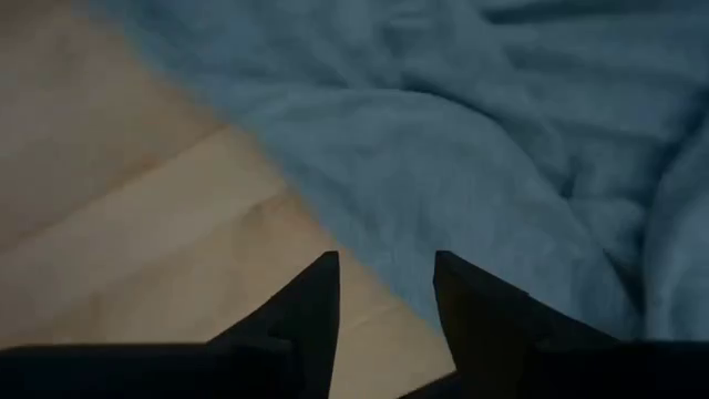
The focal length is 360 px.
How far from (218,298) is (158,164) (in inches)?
3.37

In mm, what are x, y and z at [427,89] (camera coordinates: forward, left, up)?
(196, -38, 62)

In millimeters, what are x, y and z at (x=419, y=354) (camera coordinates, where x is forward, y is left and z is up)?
(224, -39, -95)

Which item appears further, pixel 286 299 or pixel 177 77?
pixel 177 77

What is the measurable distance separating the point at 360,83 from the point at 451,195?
0.265 feet

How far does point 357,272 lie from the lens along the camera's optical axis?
214 millimetres

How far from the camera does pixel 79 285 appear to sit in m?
0.213

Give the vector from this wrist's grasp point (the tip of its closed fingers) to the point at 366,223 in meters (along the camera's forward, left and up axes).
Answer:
(0.100, 0.005, 0.007)

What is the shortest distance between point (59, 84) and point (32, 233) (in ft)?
0.286

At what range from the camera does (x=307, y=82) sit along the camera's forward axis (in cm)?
19.4

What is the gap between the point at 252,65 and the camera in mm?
193

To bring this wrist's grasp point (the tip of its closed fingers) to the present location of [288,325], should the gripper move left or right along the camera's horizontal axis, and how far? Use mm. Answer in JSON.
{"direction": "left", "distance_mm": 22}

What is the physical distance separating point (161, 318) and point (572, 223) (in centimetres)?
25.2

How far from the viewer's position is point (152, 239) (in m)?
0.209

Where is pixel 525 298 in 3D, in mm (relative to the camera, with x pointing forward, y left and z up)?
(72, -34, -19)

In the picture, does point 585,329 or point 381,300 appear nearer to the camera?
point 585,329

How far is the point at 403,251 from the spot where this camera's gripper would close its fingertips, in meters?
0.104

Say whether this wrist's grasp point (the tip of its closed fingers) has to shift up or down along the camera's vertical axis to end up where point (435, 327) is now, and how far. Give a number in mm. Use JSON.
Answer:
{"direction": "down", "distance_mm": 58}

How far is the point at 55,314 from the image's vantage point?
21.5 cm

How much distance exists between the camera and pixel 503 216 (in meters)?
0.207

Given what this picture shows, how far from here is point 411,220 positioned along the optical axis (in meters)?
0.209

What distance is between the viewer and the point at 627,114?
0.198 m

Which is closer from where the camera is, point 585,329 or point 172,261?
point 585,329

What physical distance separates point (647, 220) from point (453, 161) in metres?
0.119

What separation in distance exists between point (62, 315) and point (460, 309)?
0.247 metres
